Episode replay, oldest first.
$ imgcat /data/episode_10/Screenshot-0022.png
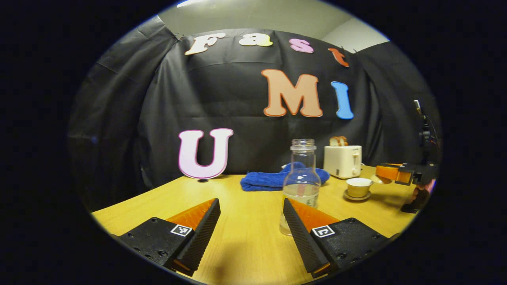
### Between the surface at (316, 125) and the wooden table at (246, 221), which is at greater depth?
The surface at (316, 125) is deeper.

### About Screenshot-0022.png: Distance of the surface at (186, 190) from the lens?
Close to 418 millimeters.

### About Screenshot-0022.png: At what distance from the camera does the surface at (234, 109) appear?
Maybe 721 millimeters.

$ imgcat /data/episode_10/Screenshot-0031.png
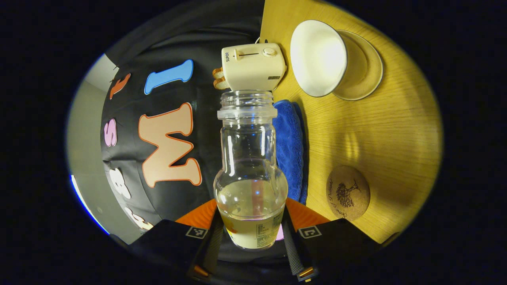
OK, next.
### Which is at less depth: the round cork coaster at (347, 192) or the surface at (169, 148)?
The round cork coaster at (347, 192) is nearer.

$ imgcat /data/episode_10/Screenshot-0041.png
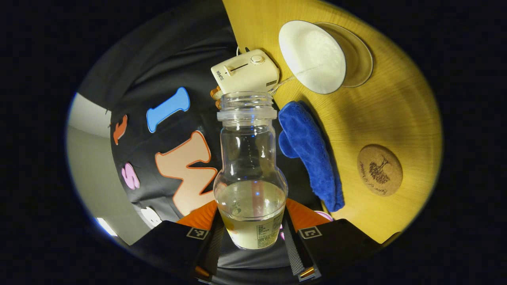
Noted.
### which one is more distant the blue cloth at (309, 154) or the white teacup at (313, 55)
The blue cloth, by depth.

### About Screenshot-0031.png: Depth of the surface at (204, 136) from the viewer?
It's 529 millimeters away.

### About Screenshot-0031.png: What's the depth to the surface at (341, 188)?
I'd say 157 millimeters.

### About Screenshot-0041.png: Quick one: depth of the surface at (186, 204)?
Approximately 517 millimeters.

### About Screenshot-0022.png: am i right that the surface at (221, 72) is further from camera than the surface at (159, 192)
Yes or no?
Yes.

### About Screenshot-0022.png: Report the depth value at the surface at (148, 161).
Depth: 642 millimeters.

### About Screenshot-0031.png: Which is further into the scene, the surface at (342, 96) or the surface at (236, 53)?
It's the surface at (236, 53).

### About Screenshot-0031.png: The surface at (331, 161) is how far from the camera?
Close to 194 millimeters.

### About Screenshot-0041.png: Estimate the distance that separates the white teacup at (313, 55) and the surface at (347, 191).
Roughly 378 millimeters in a straight line.

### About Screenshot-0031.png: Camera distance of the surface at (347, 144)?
It's 147 millimeters away.

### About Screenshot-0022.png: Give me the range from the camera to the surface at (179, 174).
707 millimeters.

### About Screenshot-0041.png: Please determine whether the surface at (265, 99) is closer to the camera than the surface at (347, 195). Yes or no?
Yes.

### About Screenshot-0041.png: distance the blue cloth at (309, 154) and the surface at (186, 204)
It's about 614 millimeters.

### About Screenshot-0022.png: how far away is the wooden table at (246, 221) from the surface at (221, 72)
About 887 millimeters apart.

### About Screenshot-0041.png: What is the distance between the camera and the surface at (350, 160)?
213 millimeters from the camera.

